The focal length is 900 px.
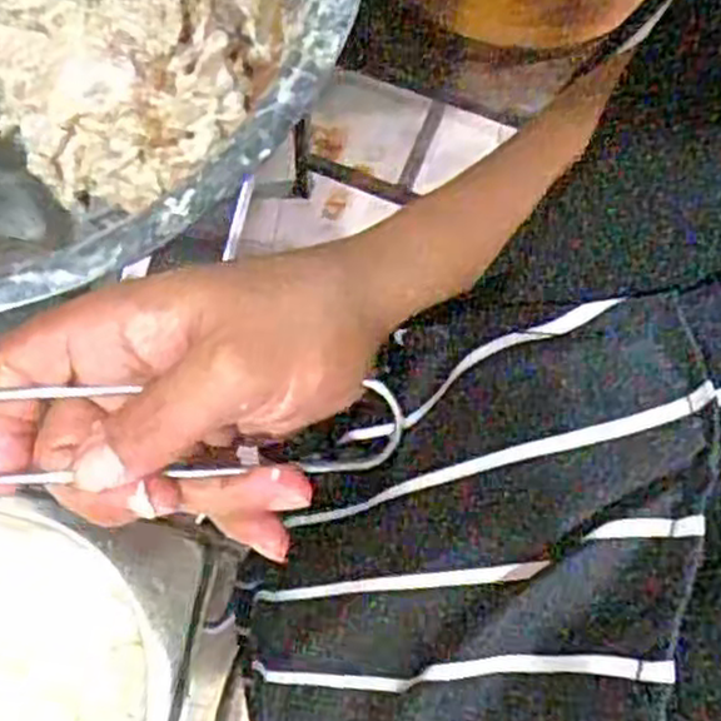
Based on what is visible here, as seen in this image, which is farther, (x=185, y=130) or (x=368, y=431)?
(x=185, y=130)

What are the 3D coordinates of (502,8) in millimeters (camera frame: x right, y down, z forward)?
(115, -286, 718)

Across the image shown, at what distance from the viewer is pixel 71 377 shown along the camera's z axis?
0.265m

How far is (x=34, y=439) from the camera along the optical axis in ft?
0.884

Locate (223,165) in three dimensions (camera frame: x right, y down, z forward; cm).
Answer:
(-5.2, -7.4, 33.3)

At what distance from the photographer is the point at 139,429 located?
0.830 feet

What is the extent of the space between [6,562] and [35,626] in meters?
0.028

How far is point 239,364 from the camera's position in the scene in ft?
0.814

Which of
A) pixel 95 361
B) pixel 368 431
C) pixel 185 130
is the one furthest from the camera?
pixel 185 130

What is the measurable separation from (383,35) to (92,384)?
0.589m

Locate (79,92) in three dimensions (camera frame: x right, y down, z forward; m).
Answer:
(-0.135, -0.128, 0.409)

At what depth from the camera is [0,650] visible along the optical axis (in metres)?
0.356

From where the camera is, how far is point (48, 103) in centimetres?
41.3

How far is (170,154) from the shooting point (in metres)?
0.403

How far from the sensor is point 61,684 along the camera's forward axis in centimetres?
35.1

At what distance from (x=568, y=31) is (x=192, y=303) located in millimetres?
592

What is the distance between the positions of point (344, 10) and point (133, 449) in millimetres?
195

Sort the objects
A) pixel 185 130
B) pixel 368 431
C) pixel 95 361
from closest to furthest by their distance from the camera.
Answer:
1. pixel 95 361
2. pixel 368 431
3. pixel 185 130

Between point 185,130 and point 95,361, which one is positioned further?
point 185,130

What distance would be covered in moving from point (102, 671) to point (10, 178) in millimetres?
241

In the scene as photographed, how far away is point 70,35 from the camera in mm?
403

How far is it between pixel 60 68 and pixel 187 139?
3.01 inches
